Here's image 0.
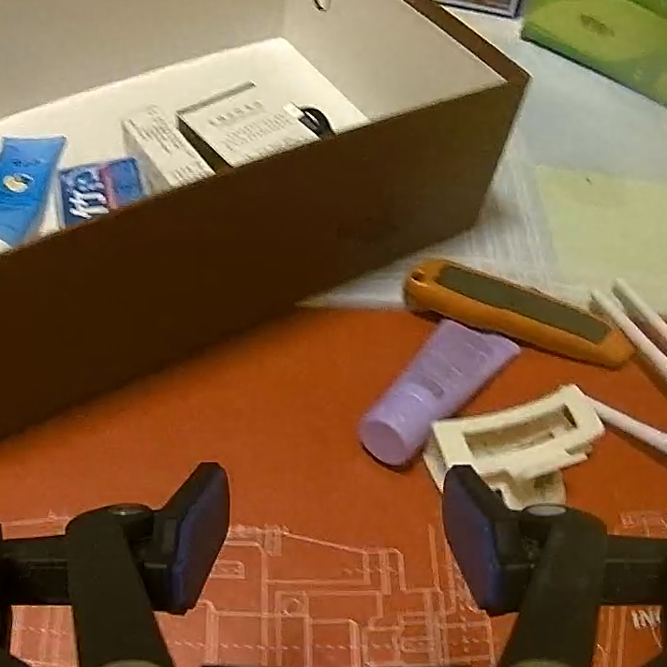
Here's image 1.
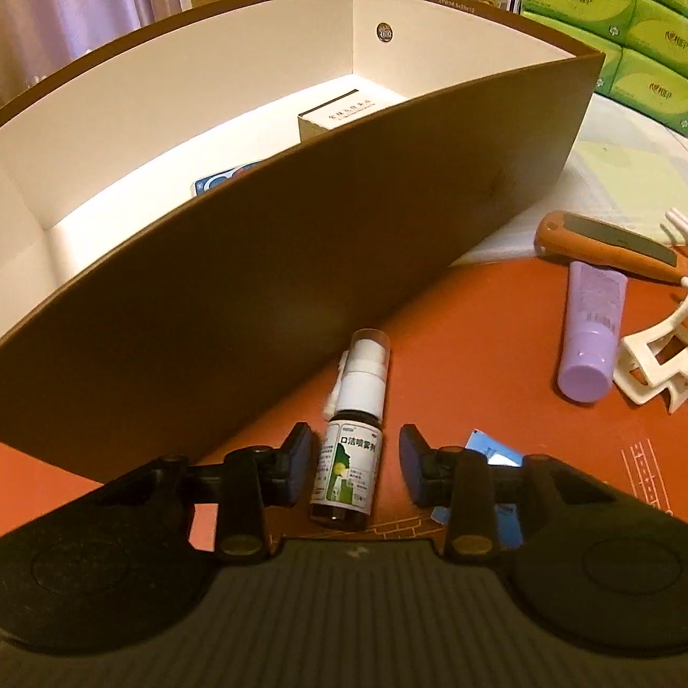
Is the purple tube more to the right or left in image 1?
right
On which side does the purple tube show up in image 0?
right
